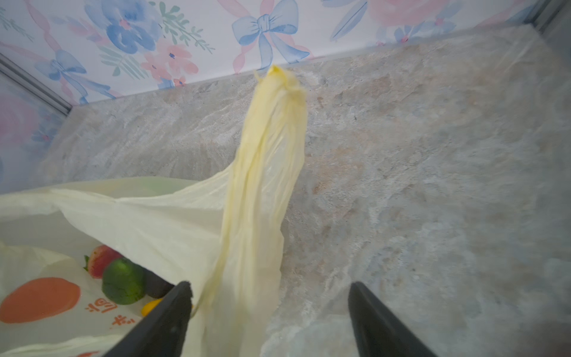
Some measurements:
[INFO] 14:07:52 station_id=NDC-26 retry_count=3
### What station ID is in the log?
The station ID in the log is NDC-26.

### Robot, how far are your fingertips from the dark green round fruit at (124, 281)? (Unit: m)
0.272

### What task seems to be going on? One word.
Bagging

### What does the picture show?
A pale yellow plastic bag with colorful round items inside sits on a gray mottled surface beside a floral-patterned backdrop, with dark gripper fingers at the bottom edge.

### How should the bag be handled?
Grip the thin plastic gently so it doesn't tear or spill what's inside.

